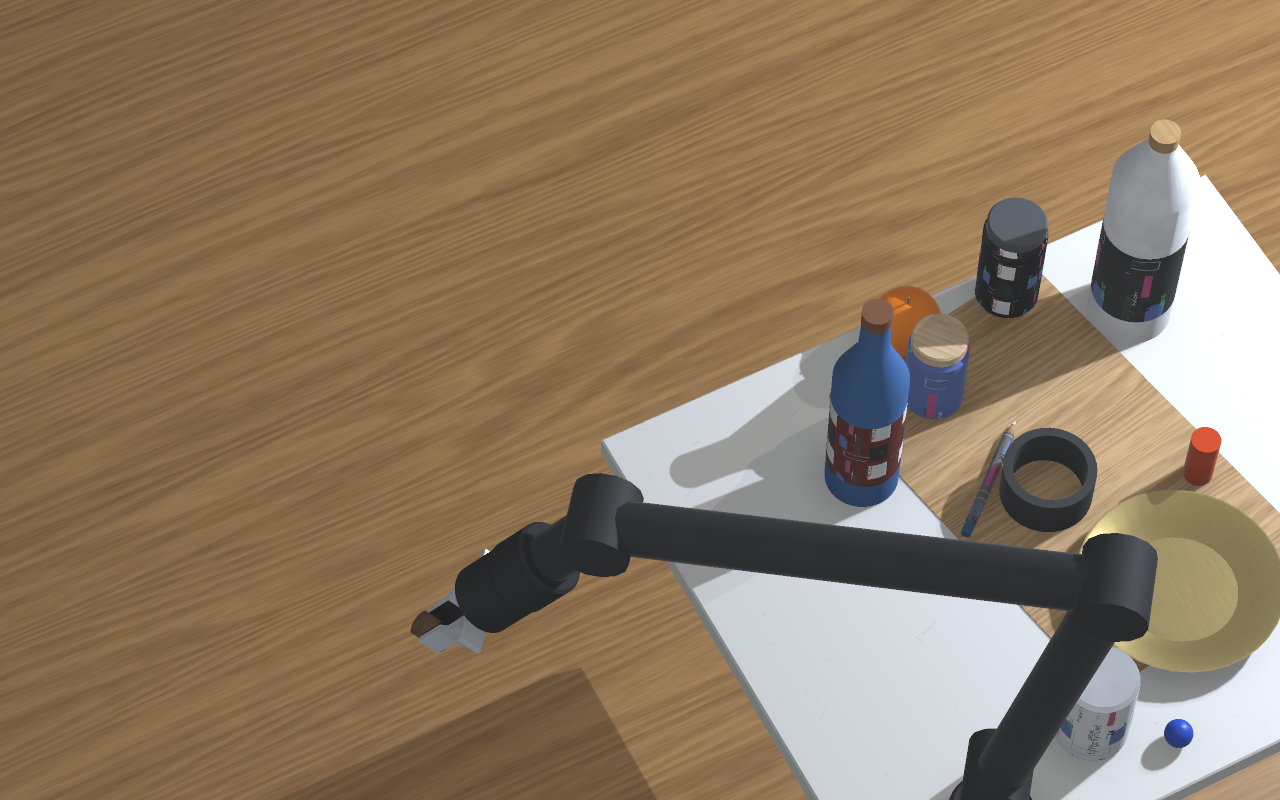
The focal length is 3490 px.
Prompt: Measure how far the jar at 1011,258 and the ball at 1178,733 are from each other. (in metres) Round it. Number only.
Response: 0.5

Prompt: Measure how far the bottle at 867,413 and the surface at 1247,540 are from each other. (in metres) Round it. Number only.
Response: 0.4

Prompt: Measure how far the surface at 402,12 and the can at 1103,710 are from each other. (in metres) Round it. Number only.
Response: 1.9

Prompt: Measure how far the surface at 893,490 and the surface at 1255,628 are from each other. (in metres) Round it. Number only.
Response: 0.4

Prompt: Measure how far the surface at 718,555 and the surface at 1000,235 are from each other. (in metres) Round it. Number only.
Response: 0.7

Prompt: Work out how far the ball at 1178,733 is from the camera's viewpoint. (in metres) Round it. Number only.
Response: 3.4

